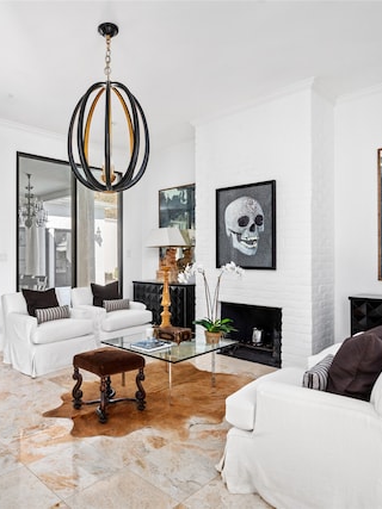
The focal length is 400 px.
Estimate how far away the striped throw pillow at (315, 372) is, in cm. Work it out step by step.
Edges: (328, 354), (321, 391)
Real size ≈ 18.6 cm
Size in pixels = sqrt((328 - 321)^2 + (391 - 354)^2) = 38 px
Distance = focal length * real size / size in pixels = 400 * 18.6 / 38 = 195.8 cm
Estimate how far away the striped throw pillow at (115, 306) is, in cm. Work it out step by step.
Edges: (103, 306), (129, 303)
Real size ≈ 33.0 cm
Size in pixels = sqrt((129 - 103)^2 + (306 - 303)^2) = 26 px
Distance = focal length * real size / size in pixels = 400 * 33.0 / 26 = 507.7 cm
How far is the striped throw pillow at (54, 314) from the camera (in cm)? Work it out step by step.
Edges: (35, 317), (69, 310)
Real size ≈ 38.4 cm
Size in pixels = sqrt((69 - 35)^2 + (317 - 310)^2) = 35 px
Distance = focal length * real size / size in pixels = 400 * 38.4 / 35 = 438.9 cm
